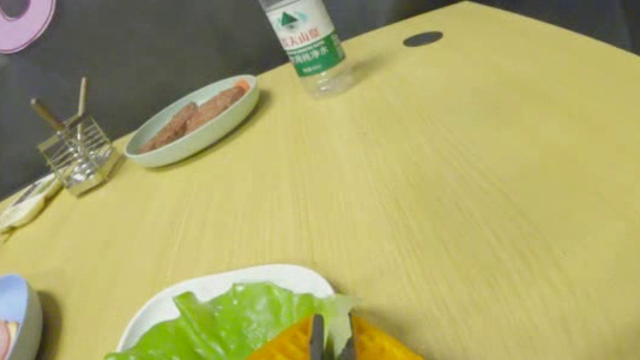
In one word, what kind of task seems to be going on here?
Cooking
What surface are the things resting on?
They are on a light yellowish wooden table.
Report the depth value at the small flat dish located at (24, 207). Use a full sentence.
Relative to the camera, the small flat dish located at (24, 207) sits at a depth of 22.1in.
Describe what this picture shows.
A gripper with orange fingers is over a green lettuce leaf on a white plate, with a dish of brown meat-like pieces, a wire holder and a plastic water bottle farther back.
